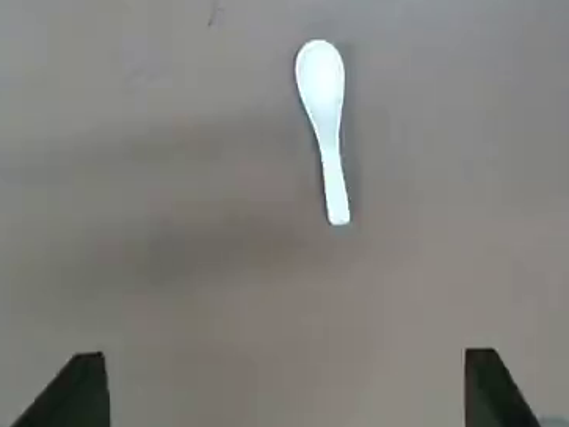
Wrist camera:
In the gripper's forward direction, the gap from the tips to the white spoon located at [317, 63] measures 31.2 centimetres.
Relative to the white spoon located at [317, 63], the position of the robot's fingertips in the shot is lower.
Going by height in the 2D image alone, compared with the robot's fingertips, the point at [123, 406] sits lower.
